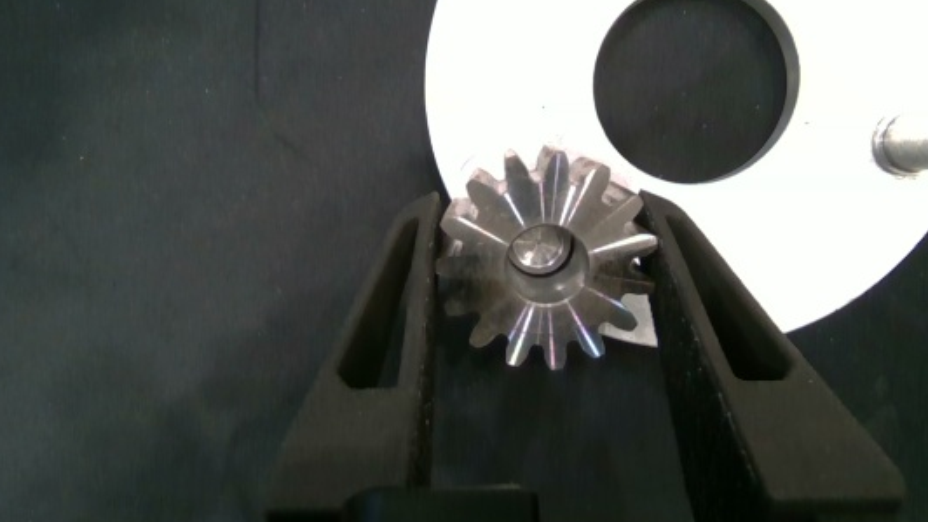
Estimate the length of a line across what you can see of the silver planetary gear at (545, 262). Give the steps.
Real size ≈ 3.7 cm
Endpoints: (536, 344), (559, 151)
Apparent size = √((559 − 536)² + (344 − 151)²) = 194 px
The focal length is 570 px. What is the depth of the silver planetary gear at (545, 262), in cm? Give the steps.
Distance from the camera = focal length × real size ÷ apparent size = 570 × 3.7 ÷ 194 = 10.9 cm
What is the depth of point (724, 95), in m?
0.144
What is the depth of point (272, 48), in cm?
15.5
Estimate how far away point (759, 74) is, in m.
0.142
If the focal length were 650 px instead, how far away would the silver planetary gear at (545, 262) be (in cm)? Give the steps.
Distance from the camera = focal length × real size ÷ apparent size = 650 × 3.7 ÷ 194 = 12.4 cm
